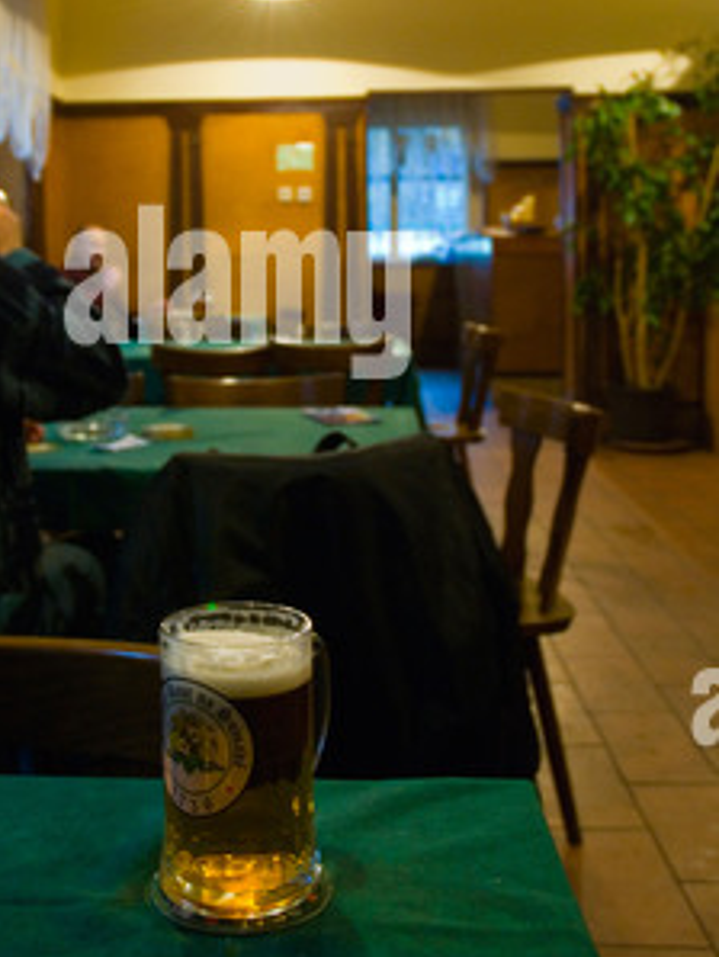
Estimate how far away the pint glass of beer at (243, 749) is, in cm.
66.0
